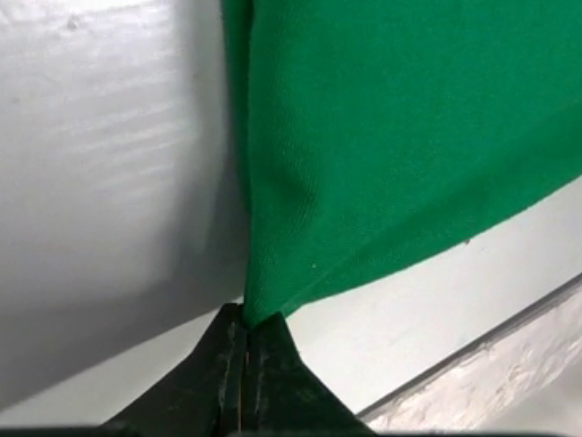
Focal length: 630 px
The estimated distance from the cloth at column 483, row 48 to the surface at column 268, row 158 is 58 mm.
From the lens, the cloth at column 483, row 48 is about 142 mm away.
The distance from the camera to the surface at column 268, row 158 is 124 mm.
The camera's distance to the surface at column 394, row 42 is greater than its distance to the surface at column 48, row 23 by 30 mm.
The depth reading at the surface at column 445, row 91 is 142 mm.
